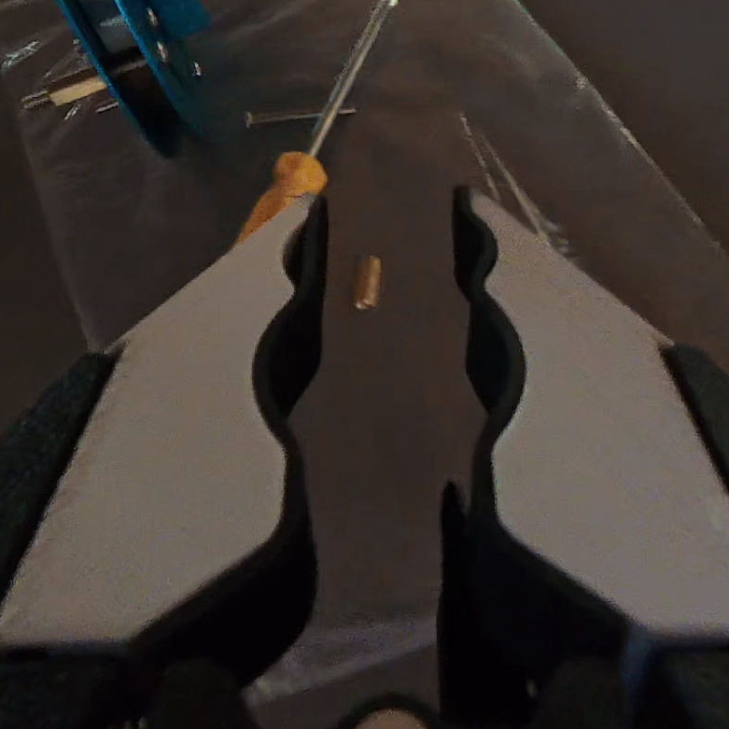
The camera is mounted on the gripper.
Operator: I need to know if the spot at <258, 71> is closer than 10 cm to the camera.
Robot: nope
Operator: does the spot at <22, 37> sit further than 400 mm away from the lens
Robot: nope
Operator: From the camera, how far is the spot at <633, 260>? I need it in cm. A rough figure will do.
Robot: 21 cm
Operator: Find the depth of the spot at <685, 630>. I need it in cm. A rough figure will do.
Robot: 7 cm
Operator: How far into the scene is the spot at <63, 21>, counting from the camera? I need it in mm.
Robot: 282 mm
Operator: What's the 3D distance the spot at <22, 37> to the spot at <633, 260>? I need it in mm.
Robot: 242 mm
